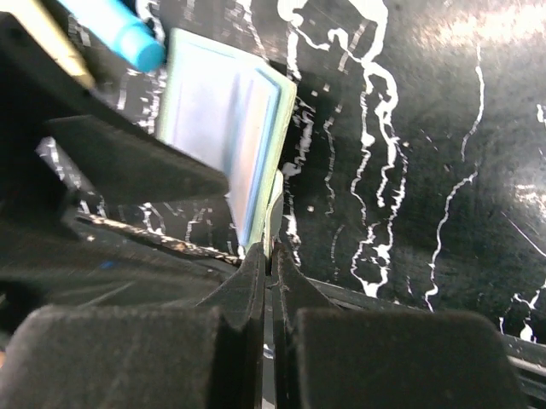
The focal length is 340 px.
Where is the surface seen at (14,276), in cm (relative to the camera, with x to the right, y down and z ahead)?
(-8.0, 2.1, 10.3)

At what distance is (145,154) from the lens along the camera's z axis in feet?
0.537

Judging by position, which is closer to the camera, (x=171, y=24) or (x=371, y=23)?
(x=371, y=23)

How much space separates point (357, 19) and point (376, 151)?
0.072m

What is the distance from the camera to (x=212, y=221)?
281mm

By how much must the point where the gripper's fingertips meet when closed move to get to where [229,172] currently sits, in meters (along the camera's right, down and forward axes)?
(-0.026, -0.042, 0.059)

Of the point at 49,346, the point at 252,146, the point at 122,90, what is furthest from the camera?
the point at 122,90

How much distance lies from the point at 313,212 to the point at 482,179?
0.100 metres

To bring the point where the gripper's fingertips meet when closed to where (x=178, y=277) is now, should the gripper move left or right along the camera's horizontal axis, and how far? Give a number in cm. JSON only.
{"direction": "left", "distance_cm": 3.7}

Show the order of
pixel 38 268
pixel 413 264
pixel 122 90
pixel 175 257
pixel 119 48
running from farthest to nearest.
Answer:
1. pixel 175 257
2. pixel 122 90
3. pixel 119 48
4. pixel 413 264
5. pixel 38 268

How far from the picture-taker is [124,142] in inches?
6.21

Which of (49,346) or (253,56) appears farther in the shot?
(253,56)

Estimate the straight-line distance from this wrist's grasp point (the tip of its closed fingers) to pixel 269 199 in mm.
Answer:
27

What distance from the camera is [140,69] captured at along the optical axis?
0.819ft

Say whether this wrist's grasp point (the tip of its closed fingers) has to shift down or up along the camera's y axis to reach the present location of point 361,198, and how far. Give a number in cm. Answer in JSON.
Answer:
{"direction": "up", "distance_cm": 2.6}

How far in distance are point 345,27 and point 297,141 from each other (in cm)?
7.1

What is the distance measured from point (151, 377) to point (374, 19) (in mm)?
196

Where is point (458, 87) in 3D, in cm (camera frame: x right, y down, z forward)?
(9.1, -6.0, 16.4)

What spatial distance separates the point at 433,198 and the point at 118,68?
0.907ft

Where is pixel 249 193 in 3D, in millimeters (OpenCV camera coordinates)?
(-12, -7, 173)

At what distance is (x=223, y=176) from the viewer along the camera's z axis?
0.183m

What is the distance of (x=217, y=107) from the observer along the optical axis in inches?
8.93

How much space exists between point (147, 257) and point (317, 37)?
0.154 metres

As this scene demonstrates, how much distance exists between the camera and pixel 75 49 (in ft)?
1.037

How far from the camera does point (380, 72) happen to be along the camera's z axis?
181 millimetres

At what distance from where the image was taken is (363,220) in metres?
0.209

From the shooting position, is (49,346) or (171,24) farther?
(171,24)
